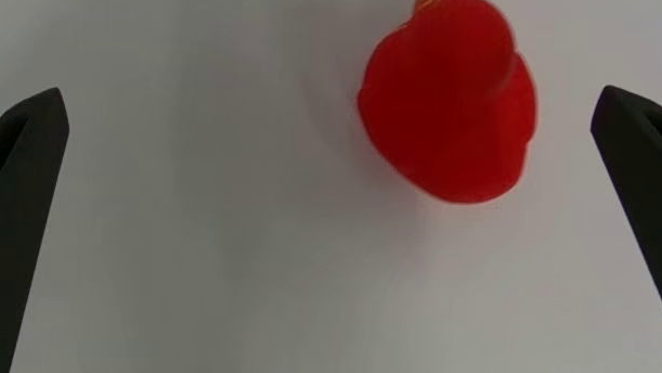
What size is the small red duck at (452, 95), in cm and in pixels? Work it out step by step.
Physical span ~ 4.7 cm
Opposite edges: (382, 38), (527, 155)
Span in the image = sqrt((527 - 382)**2 + (155 - 38)**2) = 186 px
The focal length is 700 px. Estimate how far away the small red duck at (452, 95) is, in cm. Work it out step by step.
Depth = focal length * physical span / span in the image = 700 * 4.7 / 186 = 17.7 cm
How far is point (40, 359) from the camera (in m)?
0.178
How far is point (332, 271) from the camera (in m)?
0.187
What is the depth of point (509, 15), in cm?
20.6
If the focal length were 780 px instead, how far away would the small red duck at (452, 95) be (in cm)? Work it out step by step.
Depth = focal length * physical span / span in the image = 780 * 4.7 / 186 = 19.7 cm
